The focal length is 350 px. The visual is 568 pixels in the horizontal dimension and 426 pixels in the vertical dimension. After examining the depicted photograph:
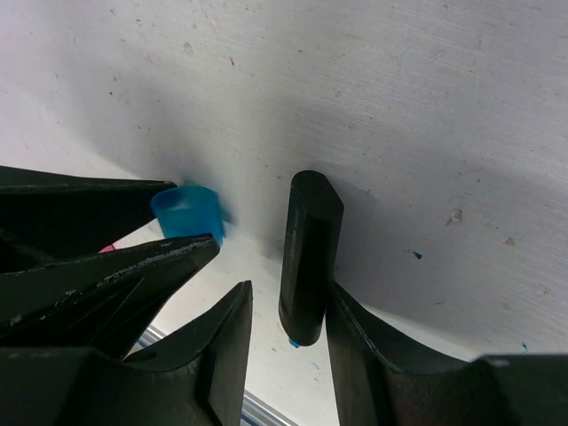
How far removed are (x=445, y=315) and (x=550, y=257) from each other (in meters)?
0.04

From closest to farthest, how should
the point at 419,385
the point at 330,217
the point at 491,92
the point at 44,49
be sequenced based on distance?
the point at 419,385 < the point at 491,92 < the point at 330,217 < the point at 44,49

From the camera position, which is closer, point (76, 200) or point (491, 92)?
point (491, 92)

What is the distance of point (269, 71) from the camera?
0.332 feet

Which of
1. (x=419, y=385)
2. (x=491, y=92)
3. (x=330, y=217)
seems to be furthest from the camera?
(x=330, y=217)

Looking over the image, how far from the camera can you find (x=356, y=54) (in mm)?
85

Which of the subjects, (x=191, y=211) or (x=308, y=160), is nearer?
(x=308, y=160)

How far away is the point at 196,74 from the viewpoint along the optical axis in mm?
116

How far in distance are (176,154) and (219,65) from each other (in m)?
0.05

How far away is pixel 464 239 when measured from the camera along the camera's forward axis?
0.331 ft

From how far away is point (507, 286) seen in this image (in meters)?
0.10

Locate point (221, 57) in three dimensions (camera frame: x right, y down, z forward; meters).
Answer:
(-0.021, -0.050, 0.107)

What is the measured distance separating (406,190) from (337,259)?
0.147 ft

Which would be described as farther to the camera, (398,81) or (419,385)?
(398,81)

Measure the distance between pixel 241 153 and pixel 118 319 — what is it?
77mm

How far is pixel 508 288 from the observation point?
0.339 feet

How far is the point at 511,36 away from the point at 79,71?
0.529 feet

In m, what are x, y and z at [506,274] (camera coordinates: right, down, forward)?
(0.063, 0.016, 0.101)

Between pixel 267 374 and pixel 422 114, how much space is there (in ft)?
0.75

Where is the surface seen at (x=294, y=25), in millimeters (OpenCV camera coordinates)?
(1, -50, 89)

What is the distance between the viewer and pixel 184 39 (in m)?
0.11

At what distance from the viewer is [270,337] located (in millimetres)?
215

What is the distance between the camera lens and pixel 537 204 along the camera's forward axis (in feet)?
0.28
